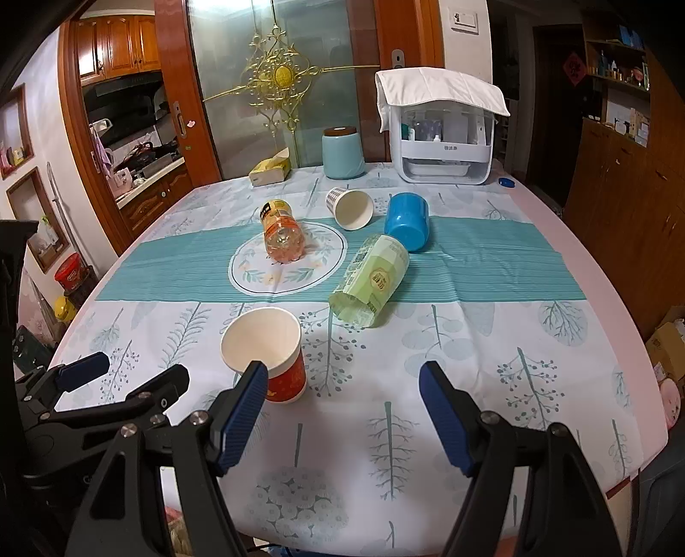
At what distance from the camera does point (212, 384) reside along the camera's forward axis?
0.259 m

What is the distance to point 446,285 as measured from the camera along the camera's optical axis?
13.18 inches

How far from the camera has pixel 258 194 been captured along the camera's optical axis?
0.650 meters

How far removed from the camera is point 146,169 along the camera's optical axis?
1.234 meters

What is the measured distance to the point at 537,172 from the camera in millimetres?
2289

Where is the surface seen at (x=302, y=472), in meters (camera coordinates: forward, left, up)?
(0.190, 0.035, -0.155)

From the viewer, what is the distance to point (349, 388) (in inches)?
9.74

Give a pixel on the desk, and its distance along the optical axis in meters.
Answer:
[471, 343], 0.267 meters

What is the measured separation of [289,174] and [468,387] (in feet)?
2.455

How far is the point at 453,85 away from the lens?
0.404 metres

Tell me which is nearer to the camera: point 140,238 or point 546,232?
point 546,232

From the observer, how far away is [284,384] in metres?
0.210

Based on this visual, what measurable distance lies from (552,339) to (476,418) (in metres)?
0.279

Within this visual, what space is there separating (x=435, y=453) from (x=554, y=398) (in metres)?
0.149

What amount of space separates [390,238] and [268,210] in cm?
23.4

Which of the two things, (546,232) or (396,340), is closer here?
(396,340)

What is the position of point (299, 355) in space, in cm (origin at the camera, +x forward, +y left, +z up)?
(21.2, 3.7, -5.0)

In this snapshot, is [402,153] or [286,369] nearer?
[286,369]

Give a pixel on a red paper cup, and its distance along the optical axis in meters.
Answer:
(268, 351), 0.209 meters
